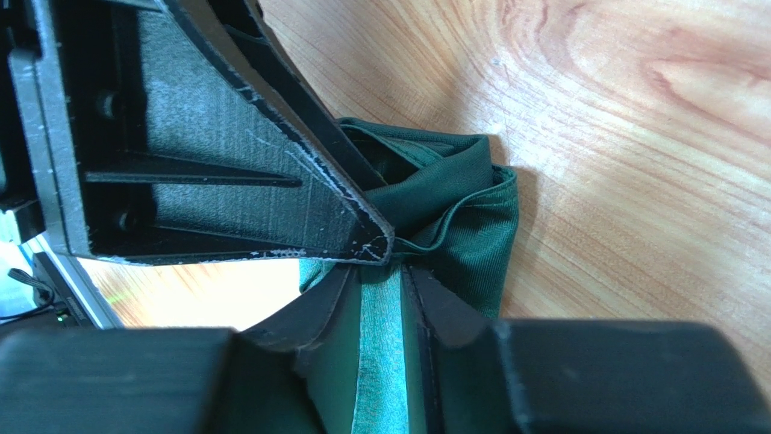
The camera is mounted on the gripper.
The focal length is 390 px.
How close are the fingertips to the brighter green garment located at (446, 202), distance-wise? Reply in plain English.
The Euclidean distance from the gripper fingertips to the brighter green garment is 0.036 meters.
